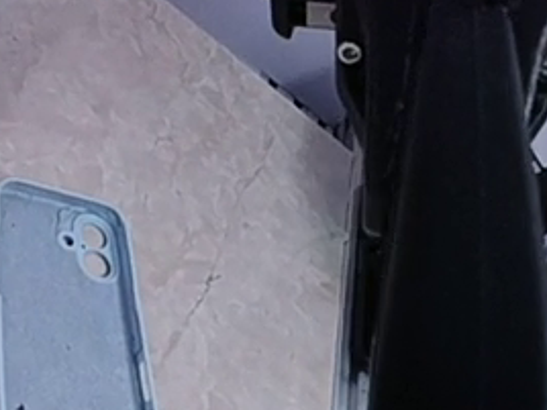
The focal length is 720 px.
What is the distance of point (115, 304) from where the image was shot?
34.3cm

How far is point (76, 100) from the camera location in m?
0.419

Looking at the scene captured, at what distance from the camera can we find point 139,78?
47.7 cm

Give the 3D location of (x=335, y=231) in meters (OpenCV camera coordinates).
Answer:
(0.046, 0.020, 0.531)

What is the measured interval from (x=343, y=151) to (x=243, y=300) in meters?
0.236

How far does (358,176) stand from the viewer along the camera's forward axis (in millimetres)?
599

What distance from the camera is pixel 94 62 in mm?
453

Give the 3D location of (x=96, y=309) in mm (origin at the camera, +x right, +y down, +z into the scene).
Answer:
(-84, 48, 334)

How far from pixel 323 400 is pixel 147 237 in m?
0.137

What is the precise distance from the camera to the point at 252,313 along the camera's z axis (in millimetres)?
414

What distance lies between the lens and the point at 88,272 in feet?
1.130

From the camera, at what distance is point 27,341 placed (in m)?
0.297

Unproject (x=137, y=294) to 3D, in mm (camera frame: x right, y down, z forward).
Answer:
(-66, 43, 345)

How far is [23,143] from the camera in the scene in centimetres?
36.9
